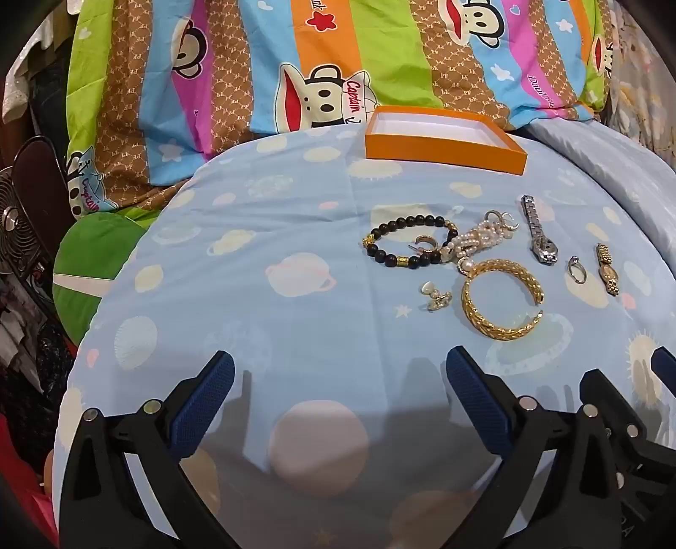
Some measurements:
- From where the camera is, is the striped cartoon-monkey quilt at (296,76) the more distant one compared to the open orange box at (444,142)? Return a boolean.
- true
- Where along the depth axis is the silver watch at (539,232), counting from the camera? [metres] Answer in a sentence.
- It's 0.173 meters away.
- What's the z-distance of the light blue bedsheet at (262,321) from the camera? [metres] Tell me briefly.
- Somewhere near 0.154 meters.
- What's the distance to the point at (369,352) from the camera position? [metres] Answer in a sentence.
- I'd say 0.133 meters.
- What is the true 3D distance from the point at (212,296) to the light blue bedsheet at (262,321)? [metres] Tell me briefly.
- roughly 0.050 meters
